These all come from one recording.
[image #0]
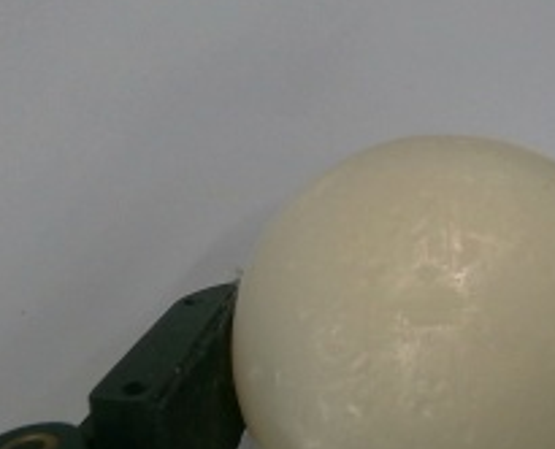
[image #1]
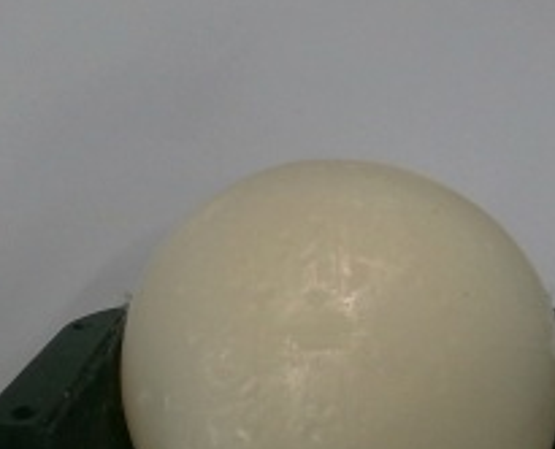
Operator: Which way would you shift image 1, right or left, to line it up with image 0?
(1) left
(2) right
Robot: (2)
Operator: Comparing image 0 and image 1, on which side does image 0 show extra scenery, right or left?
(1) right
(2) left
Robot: (2)
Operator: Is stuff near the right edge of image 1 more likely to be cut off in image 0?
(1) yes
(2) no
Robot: (1)
